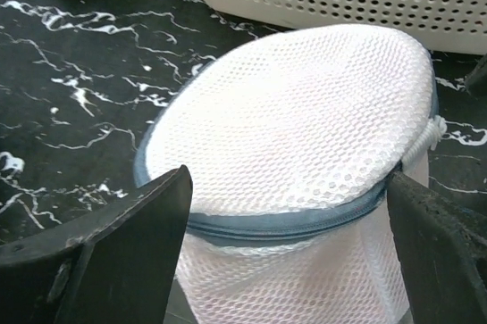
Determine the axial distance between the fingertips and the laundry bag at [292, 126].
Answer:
31 mm
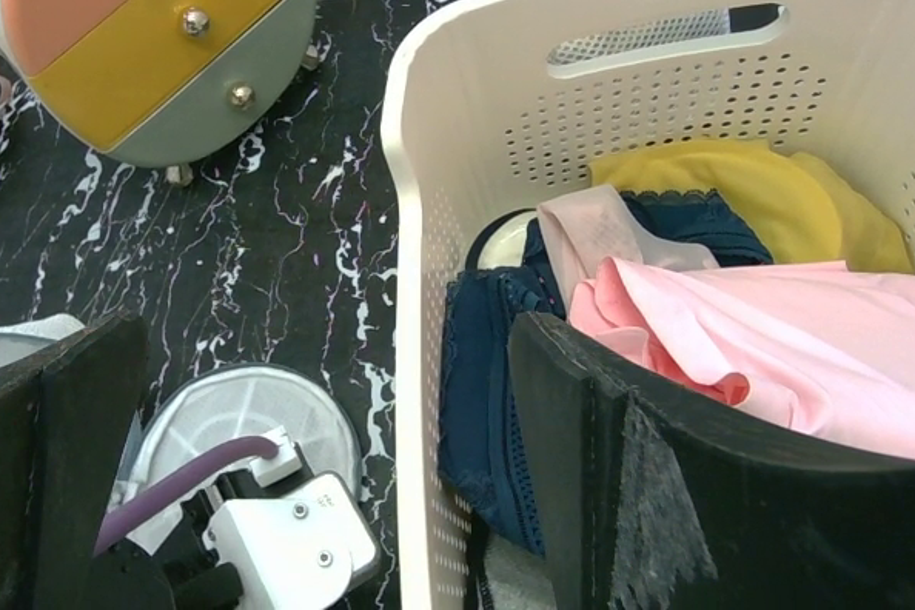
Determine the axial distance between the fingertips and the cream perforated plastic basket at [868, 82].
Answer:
190 mm
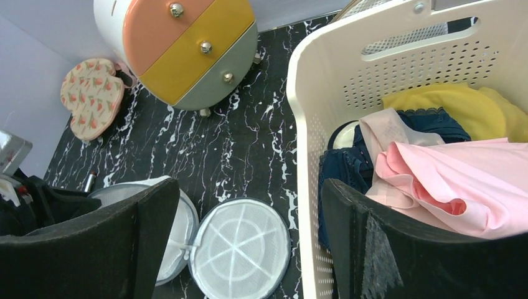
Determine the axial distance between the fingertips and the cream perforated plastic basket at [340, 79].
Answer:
203 mm
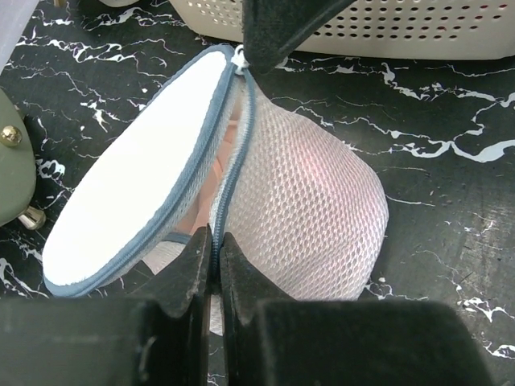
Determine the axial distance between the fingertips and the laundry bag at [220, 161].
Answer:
24 mm
